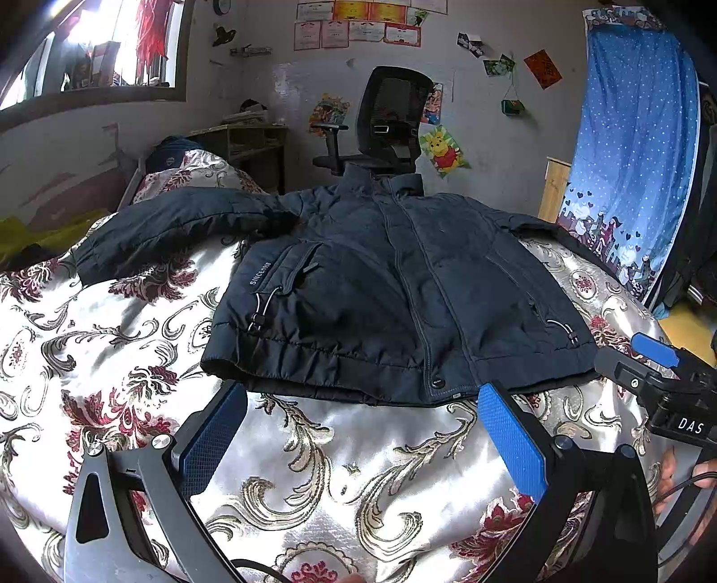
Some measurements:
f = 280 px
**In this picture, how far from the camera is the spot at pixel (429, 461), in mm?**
About 188 mm

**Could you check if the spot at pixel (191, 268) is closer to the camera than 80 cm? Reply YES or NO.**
YES

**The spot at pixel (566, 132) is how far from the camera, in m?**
About 1.584 m

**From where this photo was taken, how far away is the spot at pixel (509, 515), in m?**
About 0.141 m

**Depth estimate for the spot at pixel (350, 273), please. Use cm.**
About 33.3 cm

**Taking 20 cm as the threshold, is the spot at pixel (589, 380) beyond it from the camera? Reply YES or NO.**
YES

